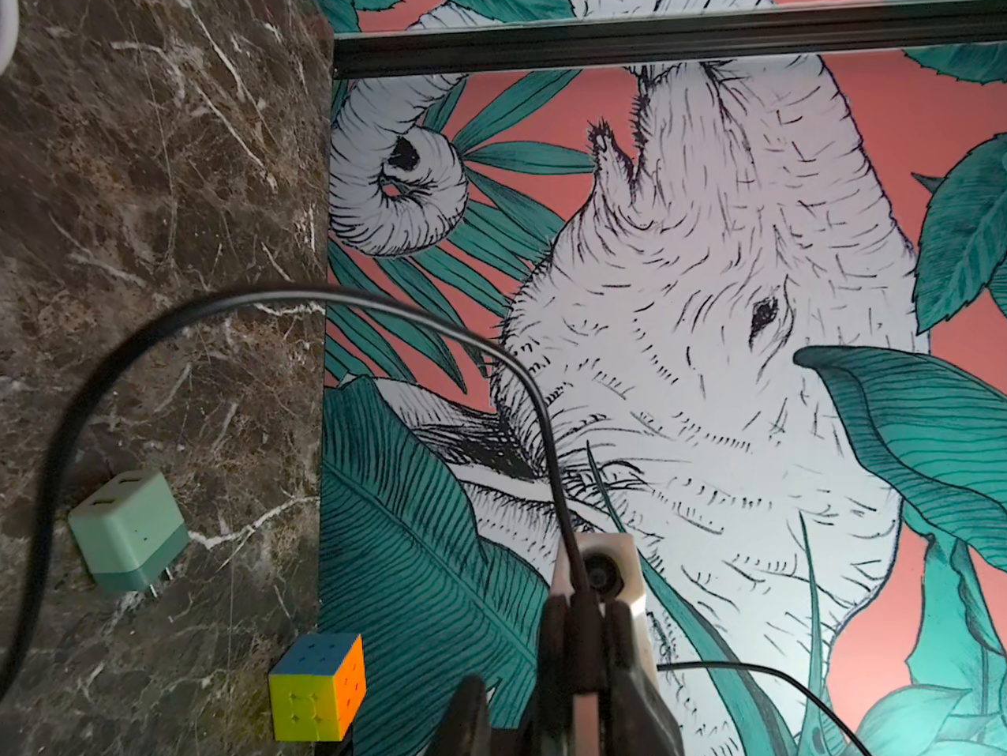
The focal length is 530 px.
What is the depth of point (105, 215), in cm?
28.7
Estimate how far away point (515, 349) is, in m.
0.618
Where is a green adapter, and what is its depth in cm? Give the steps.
Position in the image: (129, 528)
Edge pixels: (107, 482), (154, 584)
Span in the image = √((154 − 107)² + (584 − 482)²) = 112 px
Actual span ≈ 5.5 cm
Distance = focal length × actual span / span in the image = 530 × 5.5 / 112 = 26.0 cm
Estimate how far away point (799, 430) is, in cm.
58.3
